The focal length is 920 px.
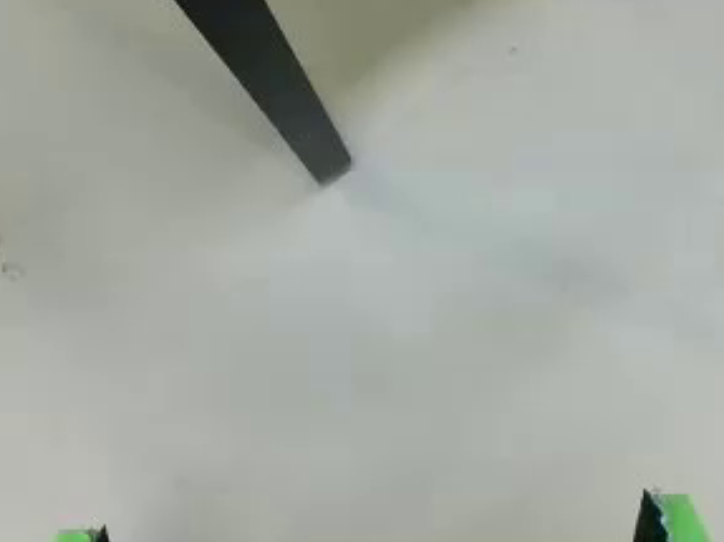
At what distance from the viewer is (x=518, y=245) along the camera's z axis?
236mm

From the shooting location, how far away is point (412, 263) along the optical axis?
238 millimetres

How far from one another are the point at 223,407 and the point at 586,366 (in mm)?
96

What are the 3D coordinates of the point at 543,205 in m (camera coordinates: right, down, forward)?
(0.048, -0.017, 0.236)

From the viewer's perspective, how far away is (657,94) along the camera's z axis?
0.236m

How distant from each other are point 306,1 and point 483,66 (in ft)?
0.174

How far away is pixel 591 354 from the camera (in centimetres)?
23.1

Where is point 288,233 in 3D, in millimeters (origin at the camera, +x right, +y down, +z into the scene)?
(-19, -10, 243)

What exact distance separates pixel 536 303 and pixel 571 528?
0.194 feet

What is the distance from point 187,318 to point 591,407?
0.359ft

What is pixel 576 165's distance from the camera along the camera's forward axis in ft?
0.776

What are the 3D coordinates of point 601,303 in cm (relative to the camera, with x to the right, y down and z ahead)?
(6.2, 0.9, 23.2)

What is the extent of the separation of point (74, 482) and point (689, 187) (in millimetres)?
186

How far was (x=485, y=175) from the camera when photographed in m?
0.239

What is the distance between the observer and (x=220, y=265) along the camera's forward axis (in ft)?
0.799

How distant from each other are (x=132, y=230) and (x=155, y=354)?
35 mm

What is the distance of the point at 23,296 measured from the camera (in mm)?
248

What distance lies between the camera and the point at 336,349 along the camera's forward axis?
23.8 centimetres
